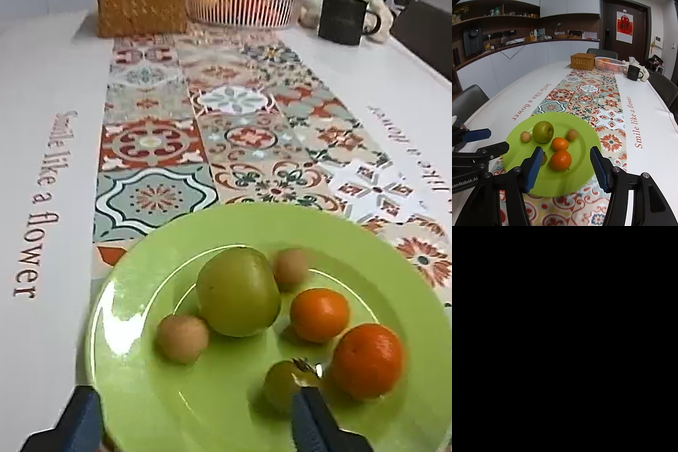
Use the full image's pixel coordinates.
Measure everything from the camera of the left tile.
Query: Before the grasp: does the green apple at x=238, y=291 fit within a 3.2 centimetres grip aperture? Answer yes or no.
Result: No
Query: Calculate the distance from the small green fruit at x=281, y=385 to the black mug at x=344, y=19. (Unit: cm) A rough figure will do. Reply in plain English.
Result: 72 centimetres or so.
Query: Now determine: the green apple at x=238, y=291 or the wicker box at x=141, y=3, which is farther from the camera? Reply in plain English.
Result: The wicker box is further.
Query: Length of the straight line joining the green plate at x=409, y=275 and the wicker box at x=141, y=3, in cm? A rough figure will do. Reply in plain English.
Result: Straight line: 63 centimetres.
